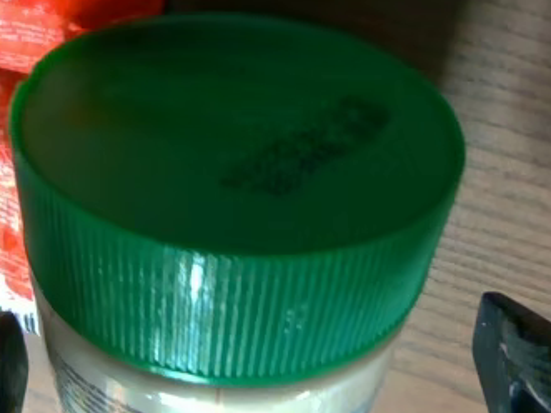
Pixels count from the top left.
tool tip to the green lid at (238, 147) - 0.043 meters
